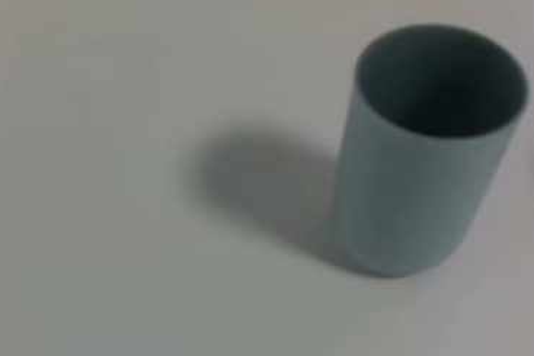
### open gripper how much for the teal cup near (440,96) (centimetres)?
Best guess: 6.3 centimetres.

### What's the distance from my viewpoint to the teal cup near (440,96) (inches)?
Approximately 15.3 inches.

